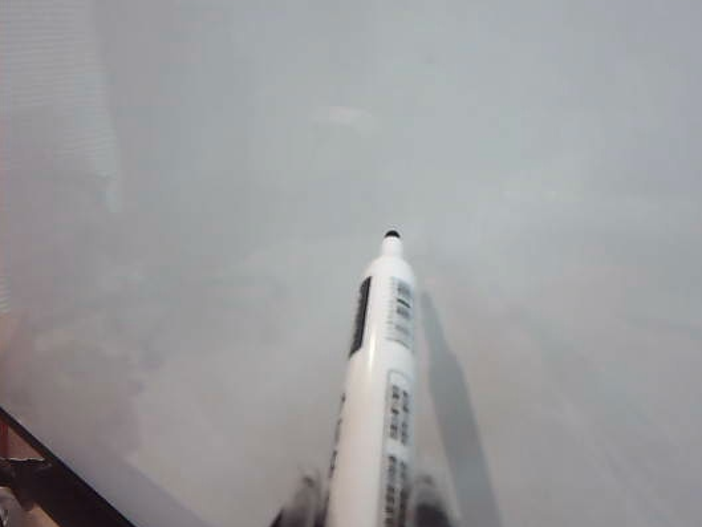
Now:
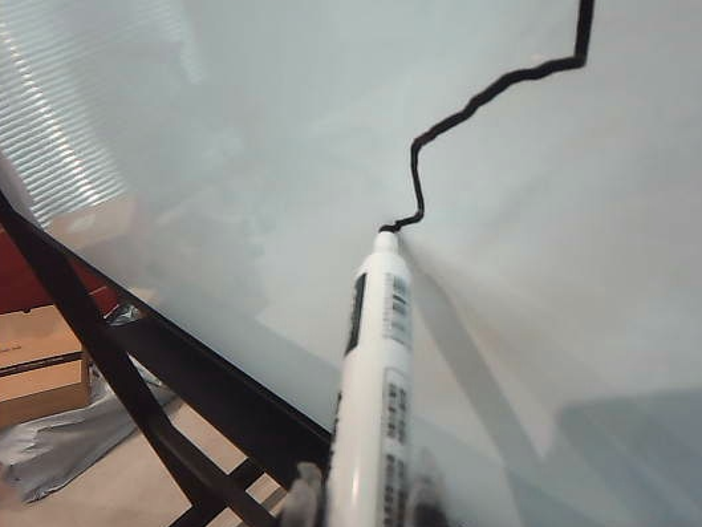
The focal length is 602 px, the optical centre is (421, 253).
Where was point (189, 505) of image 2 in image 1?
out of view
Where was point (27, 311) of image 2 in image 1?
out of view
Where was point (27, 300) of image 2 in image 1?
out of view
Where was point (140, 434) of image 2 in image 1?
out of view
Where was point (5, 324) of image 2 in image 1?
out of view
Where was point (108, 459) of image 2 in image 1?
out of view
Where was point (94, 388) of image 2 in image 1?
out of view
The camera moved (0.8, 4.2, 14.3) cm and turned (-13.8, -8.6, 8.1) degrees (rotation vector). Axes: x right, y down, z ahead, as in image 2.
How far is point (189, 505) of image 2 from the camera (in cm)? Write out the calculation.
Same point in image 1: out of view, so can't triangulate
Estimated depth ≈ 134.4 cm
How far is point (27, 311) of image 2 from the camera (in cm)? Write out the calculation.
Same point in image 1: out of view, so can't triangulate
Estimated depth ≈ 160.5 cm
